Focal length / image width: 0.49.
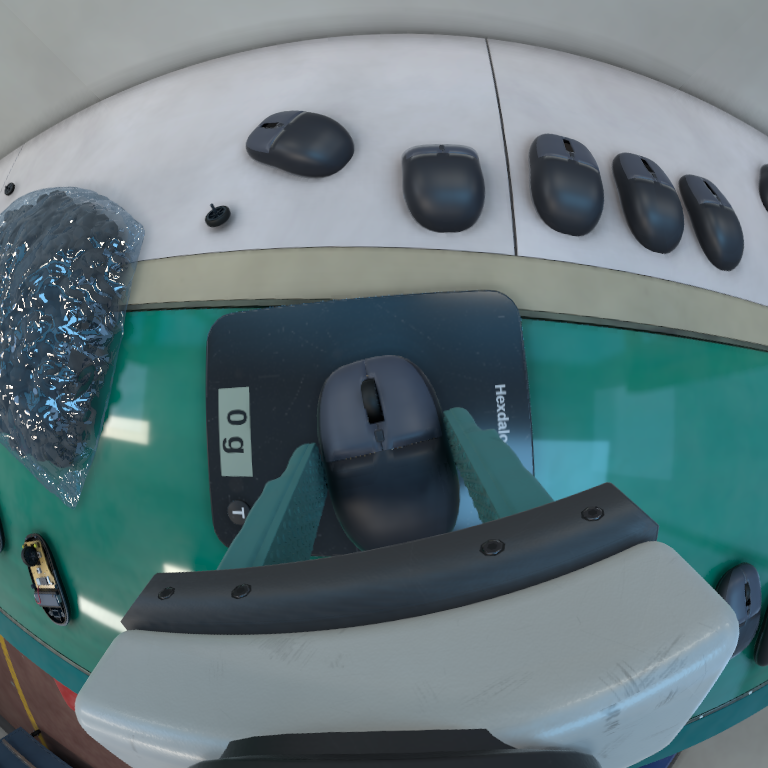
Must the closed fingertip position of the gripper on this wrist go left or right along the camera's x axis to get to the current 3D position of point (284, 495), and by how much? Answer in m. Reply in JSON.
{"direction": "left", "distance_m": 0.037}

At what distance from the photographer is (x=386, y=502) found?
0.160m

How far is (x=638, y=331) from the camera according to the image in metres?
0.250

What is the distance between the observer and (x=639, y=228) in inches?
9.44

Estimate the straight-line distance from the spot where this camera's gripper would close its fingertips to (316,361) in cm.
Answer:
8.6

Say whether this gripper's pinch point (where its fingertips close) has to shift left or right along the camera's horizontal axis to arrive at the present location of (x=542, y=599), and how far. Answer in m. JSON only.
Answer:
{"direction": "right", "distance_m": 0.023}

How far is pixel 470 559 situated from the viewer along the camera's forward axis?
0.061m

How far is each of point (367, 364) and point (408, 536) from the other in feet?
0.279

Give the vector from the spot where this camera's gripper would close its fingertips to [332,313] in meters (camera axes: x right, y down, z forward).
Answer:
(-0.034, -0.079, 0.060)

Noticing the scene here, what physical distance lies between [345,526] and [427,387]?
7.7cm

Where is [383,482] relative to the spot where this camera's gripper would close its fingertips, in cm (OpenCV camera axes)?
(0.0, 1.1, -2.2)

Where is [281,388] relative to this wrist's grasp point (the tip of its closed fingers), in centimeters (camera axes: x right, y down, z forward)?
(-6.7, -2.9, 5.7)

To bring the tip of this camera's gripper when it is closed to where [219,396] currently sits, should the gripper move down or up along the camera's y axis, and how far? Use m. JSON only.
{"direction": "up", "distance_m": 0.023}

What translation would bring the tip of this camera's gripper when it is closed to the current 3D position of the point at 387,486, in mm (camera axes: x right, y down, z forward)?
(1, 13, -23)

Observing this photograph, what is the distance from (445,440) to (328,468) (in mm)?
56

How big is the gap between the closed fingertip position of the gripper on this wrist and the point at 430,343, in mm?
84

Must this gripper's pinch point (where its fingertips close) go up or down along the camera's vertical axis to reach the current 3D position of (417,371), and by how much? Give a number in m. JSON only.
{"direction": "up", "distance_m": 0.038}

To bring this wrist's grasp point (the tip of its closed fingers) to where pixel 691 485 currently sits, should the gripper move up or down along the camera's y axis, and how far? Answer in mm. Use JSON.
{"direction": "down", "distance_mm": 50}

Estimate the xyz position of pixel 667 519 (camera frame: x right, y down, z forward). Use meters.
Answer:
(0.224, 0.107, 0.224)

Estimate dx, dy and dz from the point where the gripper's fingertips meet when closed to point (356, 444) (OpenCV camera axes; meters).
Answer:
(-0.013, -0.005, -0.016)
